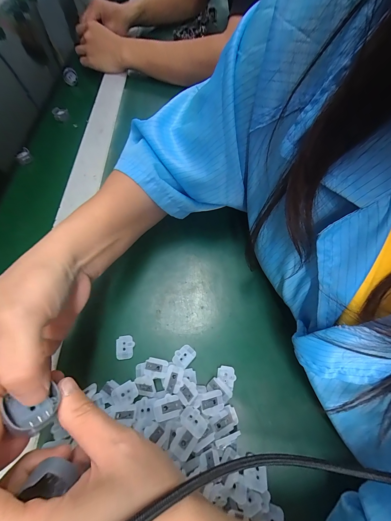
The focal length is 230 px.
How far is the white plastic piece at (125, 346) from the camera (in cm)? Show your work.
Endpoints: (125, 335), (125, 359)
Actual size ≈ 2.4 cm
Size in pixels = 359 − 335 = 24 px
Depth = focal length × actual size / size in pixels = 230 × 2.4 / 24 = 23.0 cm
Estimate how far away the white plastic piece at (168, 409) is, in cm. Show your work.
Endpoints: (154, 415), (183, 405)
Actual size ≈ 2.6 cm
Size in pixels = √((183 − 154)² + (415 − 405)²) = 31 px
Depth = focal length × actual size / size in pixels = 230 × 2.6 / 31 = 19.3 cm
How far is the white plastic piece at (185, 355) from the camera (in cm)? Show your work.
Endpoints: (191, 347), (176, 365)
Actual size ≈ 2.3 cm
Size in pixels = √((191 − 176)² + (365 − 347)²) = 23 px
Depth = focal length × actual size / size in pixels = 230 × 2.3 / 23 = 23.0 cm
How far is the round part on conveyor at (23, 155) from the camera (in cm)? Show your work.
Endpoints: (22, 147), (31, 161)
Actual size ≈ 2.7 cm
Size in pixels = √((31 − 22)² + (161 − 147)²) = 17 px
Depth = focal length × actual size / size in pixels = 230 × 2.7 / 17 = 36.5 cm
